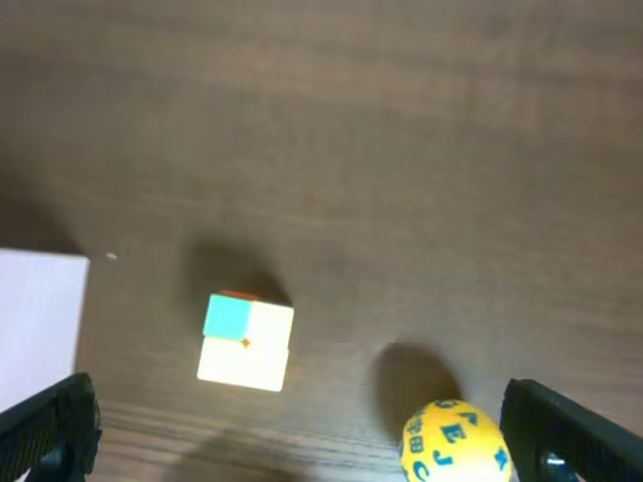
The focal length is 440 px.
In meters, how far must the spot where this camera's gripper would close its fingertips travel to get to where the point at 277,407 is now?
0.22

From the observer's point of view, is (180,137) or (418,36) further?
(418,36)

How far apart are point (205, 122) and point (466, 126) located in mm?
195

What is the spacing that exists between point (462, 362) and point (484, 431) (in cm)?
6.3

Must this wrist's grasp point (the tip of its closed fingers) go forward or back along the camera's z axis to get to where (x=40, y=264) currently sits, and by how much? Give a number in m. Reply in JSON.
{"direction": "forward", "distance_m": 0.140}

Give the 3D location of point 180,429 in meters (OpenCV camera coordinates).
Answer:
(-0.097, 0.129, 0.294)

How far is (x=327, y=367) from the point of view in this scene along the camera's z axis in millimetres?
307

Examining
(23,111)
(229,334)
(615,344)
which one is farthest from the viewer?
(615,344)

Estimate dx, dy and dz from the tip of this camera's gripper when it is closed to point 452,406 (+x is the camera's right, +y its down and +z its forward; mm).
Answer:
(86, 70, 181)

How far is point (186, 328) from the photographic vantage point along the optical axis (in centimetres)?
30.0

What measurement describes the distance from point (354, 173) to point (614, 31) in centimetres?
24.2

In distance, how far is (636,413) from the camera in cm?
32.7

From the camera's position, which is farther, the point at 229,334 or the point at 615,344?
the point at 615,344

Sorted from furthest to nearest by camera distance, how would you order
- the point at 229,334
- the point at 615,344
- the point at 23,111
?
1. the point at 615,344
2. the point at 23,111
3. the point at 229,334

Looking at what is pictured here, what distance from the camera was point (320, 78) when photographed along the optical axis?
12.76 inches

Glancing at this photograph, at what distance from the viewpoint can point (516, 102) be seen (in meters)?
0.34

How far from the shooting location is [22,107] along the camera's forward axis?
301 millimetres

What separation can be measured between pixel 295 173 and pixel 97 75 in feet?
0.53

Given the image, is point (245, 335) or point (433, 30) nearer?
point (245, 335)

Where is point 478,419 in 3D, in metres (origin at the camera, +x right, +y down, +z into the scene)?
(0.095, 0.109, 0.267)

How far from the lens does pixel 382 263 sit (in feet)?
1.04

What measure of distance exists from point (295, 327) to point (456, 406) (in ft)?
0.38

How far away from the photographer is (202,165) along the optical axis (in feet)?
1.02

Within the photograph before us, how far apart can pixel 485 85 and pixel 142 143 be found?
10.28 inches

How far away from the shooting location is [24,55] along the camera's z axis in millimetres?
304

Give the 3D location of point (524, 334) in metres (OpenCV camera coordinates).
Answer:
(0.149, 0.068, 0.323)

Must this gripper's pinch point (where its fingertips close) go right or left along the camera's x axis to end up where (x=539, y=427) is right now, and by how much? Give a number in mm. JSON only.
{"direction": "right", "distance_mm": 45}
